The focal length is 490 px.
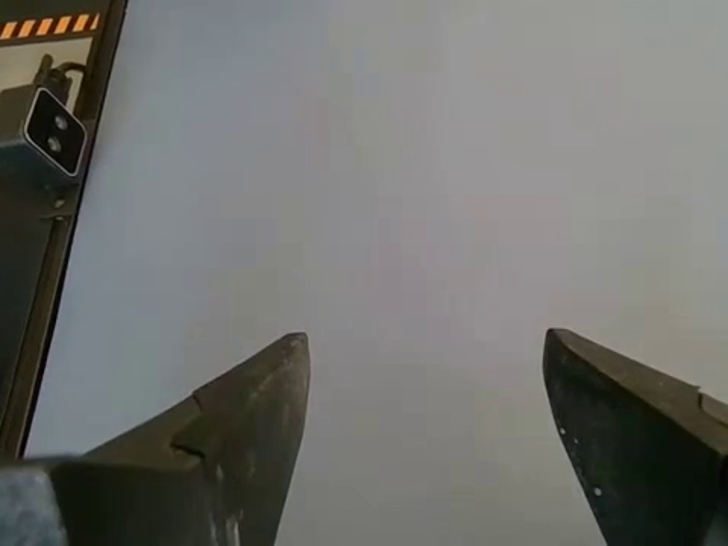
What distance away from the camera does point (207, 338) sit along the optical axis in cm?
28.0

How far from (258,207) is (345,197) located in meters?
0.055

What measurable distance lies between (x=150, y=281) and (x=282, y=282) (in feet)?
0.267

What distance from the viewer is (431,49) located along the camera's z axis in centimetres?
35.7

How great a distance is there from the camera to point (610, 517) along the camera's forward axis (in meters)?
0.082

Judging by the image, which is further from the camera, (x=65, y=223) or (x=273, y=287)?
(x=65, y=223)

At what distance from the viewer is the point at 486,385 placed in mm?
252

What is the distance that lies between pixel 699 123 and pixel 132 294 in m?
0.368

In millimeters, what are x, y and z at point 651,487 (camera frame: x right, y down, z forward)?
(42, 32, 71)

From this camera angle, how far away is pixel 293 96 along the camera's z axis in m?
0.351

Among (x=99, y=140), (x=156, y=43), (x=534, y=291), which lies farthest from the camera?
(x=156, y=43)

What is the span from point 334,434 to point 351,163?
0.552 feet

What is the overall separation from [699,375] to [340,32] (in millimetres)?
327

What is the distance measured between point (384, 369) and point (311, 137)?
166 millimetres

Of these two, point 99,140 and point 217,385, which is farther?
point 99,140

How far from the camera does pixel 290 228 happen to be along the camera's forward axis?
12.01 inches

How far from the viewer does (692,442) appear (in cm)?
6.2

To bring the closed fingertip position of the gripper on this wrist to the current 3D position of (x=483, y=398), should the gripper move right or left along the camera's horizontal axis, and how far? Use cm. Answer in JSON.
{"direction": "right", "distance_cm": 4.7}

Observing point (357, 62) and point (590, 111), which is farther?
point (357, 62)

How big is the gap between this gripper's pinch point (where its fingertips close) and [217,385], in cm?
4.8

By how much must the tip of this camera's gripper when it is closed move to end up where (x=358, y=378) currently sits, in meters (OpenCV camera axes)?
(-0.016, 0.037, 0.152)

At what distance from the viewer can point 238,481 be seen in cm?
6.7

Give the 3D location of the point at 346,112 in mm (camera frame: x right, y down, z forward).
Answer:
(-12, -110, 339)

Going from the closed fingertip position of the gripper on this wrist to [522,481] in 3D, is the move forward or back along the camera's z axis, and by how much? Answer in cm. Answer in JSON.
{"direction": "forward", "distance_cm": 12.2}

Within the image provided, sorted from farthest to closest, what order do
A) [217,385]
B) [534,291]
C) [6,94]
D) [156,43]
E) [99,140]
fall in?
[156,43]
[99,140]
[6,94]
[534,291]
[217,385]

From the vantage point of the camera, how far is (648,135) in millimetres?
306

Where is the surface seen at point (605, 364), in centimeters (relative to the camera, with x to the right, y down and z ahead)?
(4.2, 1.6, 8.5)
